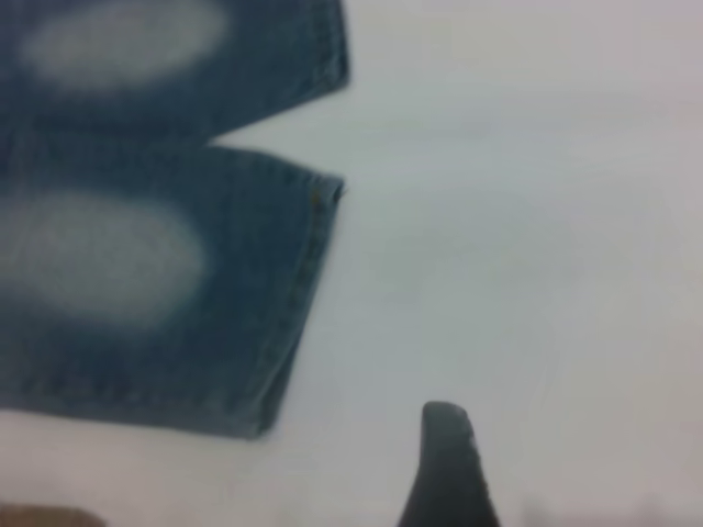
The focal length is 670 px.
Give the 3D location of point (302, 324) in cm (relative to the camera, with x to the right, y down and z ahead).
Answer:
(-2.8, 3.6, 43.9)

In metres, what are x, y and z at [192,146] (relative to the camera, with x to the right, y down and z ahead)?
(-0.116, -0.093, 0.509)

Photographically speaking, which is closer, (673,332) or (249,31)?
(673,332)

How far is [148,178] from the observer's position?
504mm

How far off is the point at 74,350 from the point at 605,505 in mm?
351

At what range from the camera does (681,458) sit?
0.369 metres

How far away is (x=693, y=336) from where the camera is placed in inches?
15.39

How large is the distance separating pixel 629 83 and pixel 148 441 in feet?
1.314

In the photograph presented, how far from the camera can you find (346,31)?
523mm

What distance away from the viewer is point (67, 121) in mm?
543

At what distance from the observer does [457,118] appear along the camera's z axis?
0.477 m

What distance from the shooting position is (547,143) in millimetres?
456

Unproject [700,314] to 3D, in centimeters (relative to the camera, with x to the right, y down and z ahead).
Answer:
(20.8, 2.6, 39.5)

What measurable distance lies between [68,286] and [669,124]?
0.428 m

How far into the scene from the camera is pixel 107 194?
50.6 centimetres

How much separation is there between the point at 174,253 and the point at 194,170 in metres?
0.066

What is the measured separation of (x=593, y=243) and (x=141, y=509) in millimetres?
327

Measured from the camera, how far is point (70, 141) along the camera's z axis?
1.738 ft

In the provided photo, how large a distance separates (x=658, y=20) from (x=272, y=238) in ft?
1.030
